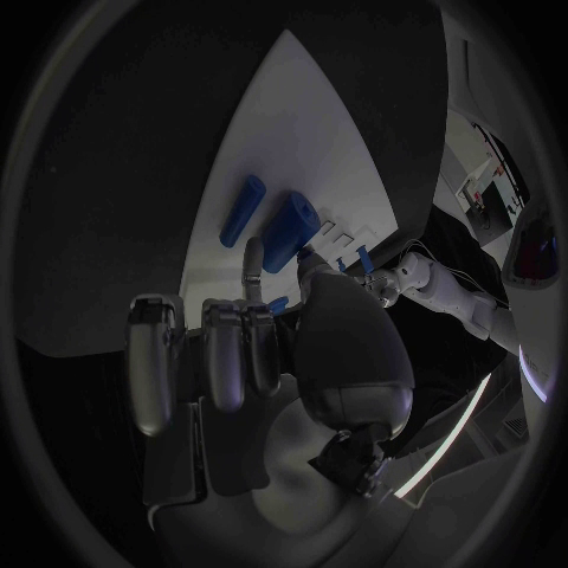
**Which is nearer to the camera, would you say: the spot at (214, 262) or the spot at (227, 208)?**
spot at (227, 208)

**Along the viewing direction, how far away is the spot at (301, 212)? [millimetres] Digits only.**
106

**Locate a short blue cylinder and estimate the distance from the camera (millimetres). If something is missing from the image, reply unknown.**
(288, 232), 115 mm

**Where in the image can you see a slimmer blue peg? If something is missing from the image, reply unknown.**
(241, 210)

